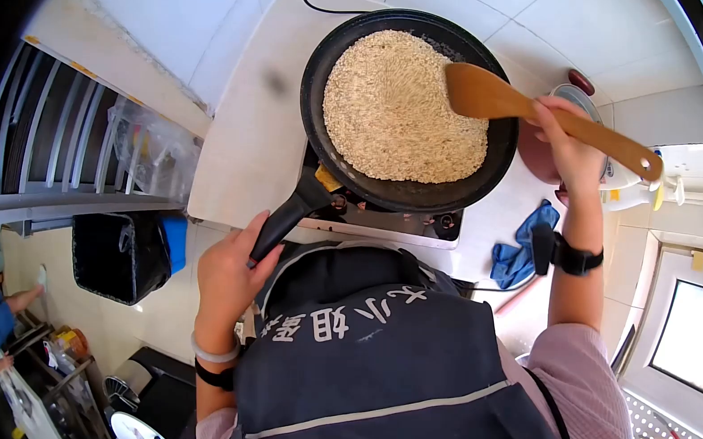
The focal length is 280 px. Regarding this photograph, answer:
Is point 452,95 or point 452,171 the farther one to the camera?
point 452,171

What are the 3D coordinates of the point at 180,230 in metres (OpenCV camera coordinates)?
(-0.854, 0.032, 1.177)

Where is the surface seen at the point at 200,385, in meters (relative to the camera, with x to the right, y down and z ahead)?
(-0.213, 0.214, 0.280)

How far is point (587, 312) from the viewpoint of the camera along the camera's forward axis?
245 millimetres

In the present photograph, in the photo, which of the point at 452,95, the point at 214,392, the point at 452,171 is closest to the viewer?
the point at 214,392

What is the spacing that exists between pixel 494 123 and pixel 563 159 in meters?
0.21

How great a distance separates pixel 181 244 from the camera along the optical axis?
1.20 meters

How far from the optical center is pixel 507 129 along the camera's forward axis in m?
0.38

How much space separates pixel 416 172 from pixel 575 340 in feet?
1.10

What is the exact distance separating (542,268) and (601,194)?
496 mm

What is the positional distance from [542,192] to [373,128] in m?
0.47

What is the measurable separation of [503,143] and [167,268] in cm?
129.9

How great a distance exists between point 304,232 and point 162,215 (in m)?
0.87

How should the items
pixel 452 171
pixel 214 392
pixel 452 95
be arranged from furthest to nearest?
pixel 452 171 > pixel 452 95 > pixel 214 392

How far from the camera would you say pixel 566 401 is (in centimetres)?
12.8

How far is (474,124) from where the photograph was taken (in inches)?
16.15

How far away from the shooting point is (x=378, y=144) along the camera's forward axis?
0.41 m

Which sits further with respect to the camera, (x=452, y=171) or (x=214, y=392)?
(x=452, y=171)

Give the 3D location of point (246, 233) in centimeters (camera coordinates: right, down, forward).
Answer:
(-11.6, 1.4, 28.7)

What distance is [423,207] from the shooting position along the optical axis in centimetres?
36.5

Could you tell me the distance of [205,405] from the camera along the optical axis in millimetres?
275

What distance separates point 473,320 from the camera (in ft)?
0.69
